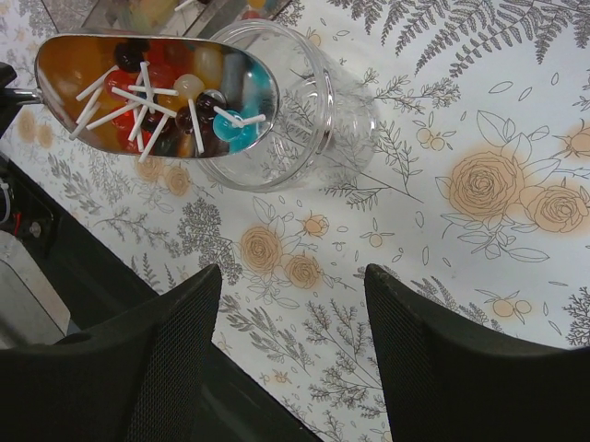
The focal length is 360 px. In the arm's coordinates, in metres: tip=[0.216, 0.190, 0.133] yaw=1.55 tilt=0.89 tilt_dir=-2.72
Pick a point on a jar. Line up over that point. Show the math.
Jar: at (318, 143)
Where the gripper would land: (374, 237)
Error right in the picture ≈ -0.001 m
Error up in the picture ≈ 0.055 m
Picture right, in the arm's axes = (cos(yaw), sin(yaw)) = (cos(1.55), sin(1.55)) = (0.021, 1.000)
Picture up, in the arm's axes = (-sin(yaw), cos(yaw)) = (-1.000, 0.021)
Move = error right · picture right + error up · picture up = -0.001 · (0.021, 1.000) + 0.055 · (-1.000, 0.021) = (-0.055, 0.000) m
Goal = tip + move = (0.216, 0.190) + (-0.055, 0.000) = (0.161, 0.190) m
Distance to move = √((-0.055)² + 0.000²) = 0.055 m
Already lined up (within 0.02 m)? 0.055 ≥ 0.02, so no
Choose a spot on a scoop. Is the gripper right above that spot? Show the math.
Scoop: at (80, 68)
Where the gripper would land: (374, 237)
Error right in the picture ≈ -0.102 m
Error up in the picture ≈ 0.091 m
Picture right, in the arm's axes = (cos(yaw), sin(yaw)) = (cos(1.55), sin(1.55)) = (0.021, 1.000)
Picture up, in the arm's axes = (-sin(yaw), cos(yaw)) = (-1.000, 0.021)
Move = error right · picture right + error up · picture up = -0.102 · (0.021, 1.000) + 0.091 · (-1.000, 0.021) = (-0.093, -0.100) m
Goal = tip + move = (0.216, 0.190) + (-0.093, -0.100) = (0.123, 0.090) m
Distance to move = √((-0.093)² + (-0.100)²) = 0.137 m
Lined up (within 0.02 m)? 0.137 ≥ 0.02, so no
